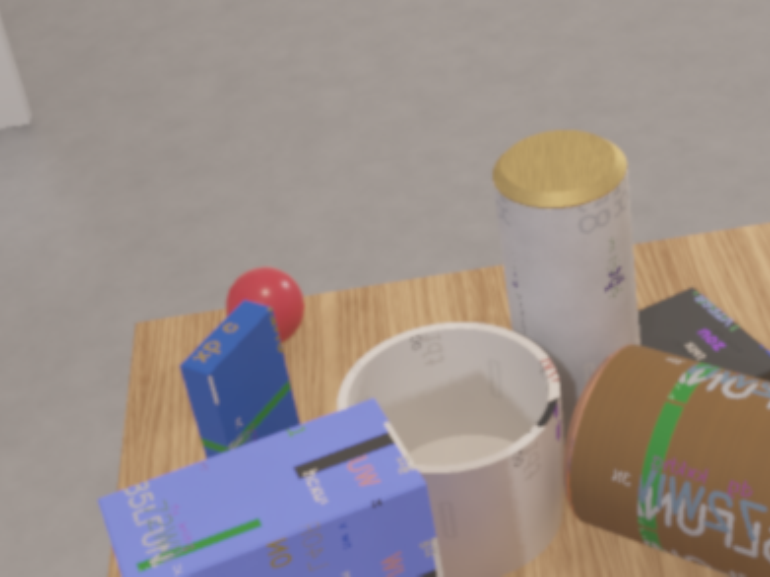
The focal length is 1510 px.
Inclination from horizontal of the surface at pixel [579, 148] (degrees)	0
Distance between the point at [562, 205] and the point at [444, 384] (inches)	4.4
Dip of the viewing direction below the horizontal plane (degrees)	37
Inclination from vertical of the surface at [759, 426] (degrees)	78
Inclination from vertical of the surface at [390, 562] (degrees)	0
